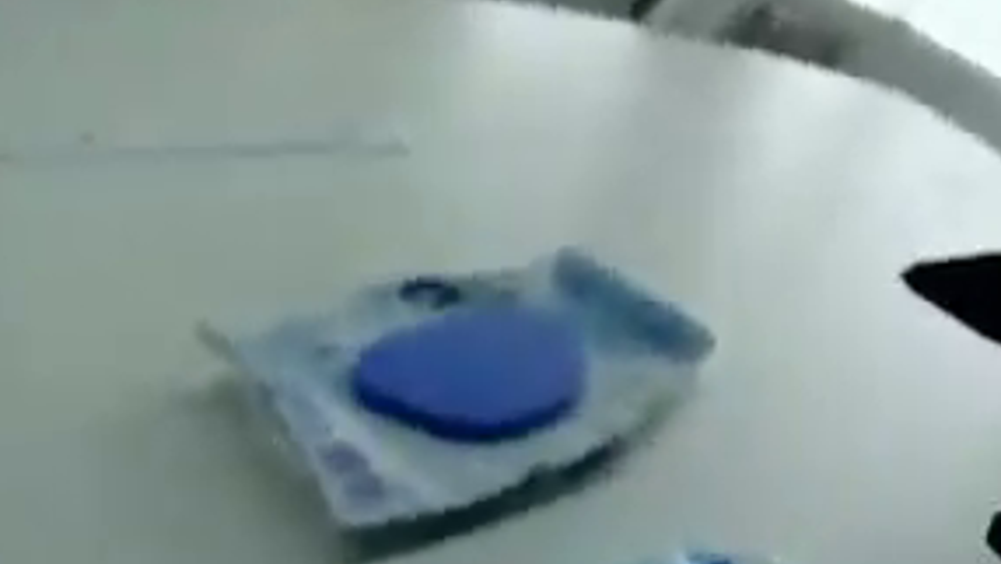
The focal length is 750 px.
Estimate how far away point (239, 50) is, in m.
0.647
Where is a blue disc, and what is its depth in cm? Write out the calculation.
Position in the image: (481, 373)
Edge pixels: (355, 373), (586, 373)
Apparent size = 586 - 355 = 231 px
Physical size ≈ 10.0 cm
Depth = focal length * physical size / apparent size = 750 * 10.0 / 231 = 32.5 cm
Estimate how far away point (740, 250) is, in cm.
50.8
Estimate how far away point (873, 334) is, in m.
0.451
